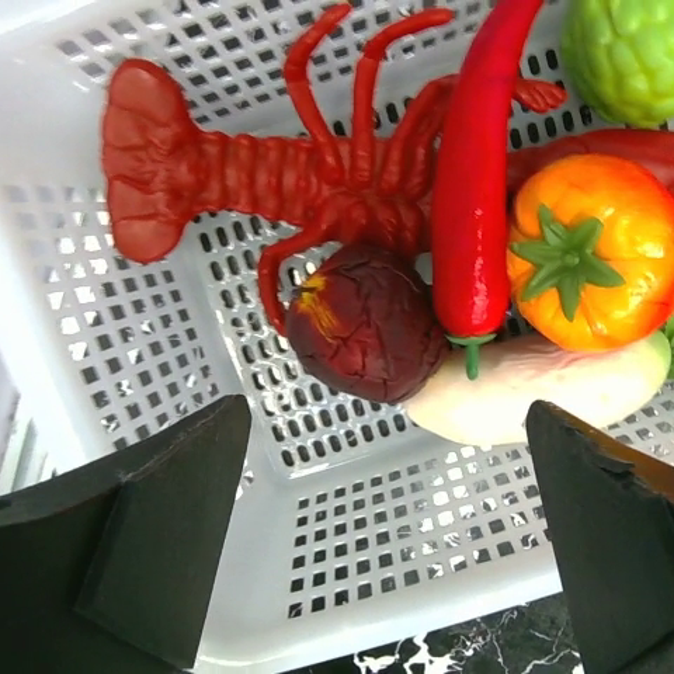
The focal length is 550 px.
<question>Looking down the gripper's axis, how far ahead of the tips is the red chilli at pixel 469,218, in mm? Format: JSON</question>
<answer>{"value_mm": 94}</answer>
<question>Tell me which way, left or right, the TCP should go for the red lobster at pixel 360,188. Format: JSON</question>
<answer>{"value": "left"}</answer>
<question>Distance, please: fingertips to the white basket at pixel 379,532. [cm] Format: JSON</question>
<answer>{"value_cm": 13.1}</answer>
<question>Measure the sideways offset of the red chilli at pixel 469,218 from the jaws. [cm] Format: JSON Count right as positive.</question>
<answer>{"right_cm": 3.0}</answer>
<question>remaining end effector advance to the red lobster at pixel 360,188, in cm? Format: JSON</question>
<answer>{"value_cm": 12.7}</answer>
